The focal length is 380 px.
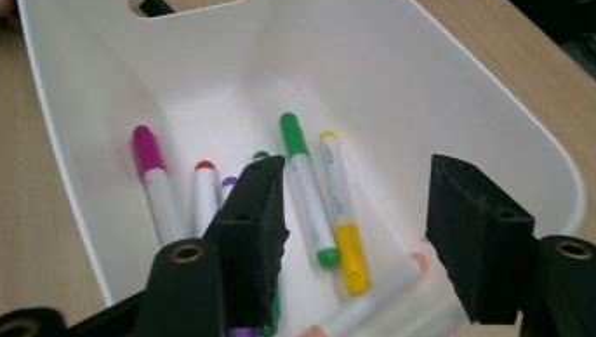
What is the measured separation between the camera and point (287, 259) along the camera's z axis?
0.885 feet

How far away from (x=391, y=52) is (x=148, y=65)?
0.591ft

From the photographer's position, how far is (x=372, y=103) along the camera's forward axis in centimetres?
27.6

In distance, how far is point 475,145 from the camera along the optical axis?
0.20 m

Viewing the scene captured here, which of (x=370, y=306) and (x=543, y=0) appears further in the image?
(x=543, y=0)

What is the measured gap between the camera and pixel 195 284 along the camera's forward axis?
0.06 m

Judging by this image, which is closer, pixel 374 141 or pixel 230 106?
pixel 374 141

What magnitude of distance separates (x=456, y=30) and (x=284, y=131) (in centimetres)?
27.9

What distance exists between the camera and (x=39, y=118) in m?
0.32

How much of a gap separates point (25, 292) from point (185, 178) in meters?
0.12

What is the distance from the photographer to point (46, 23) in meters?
0.20

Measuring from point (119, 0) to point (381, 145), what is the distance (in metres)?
0.20

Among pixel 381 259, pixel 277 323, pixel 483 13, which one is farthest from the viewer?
pixel 483 13

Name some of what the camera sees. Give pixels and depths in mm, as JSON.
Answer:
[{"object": "orange-capped marker", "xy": [360, 310], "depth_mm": 247}]

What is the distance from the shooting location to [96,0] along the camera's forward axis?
0.24 metres

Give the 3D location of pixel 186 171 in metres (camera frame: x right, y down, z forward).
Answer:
(-0.085, 0.002, 0.299)

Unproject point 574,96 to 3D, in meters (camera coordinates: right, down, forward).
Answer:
(0.309, -0.081, 0.397)

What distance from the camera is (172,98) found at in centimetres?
32.0
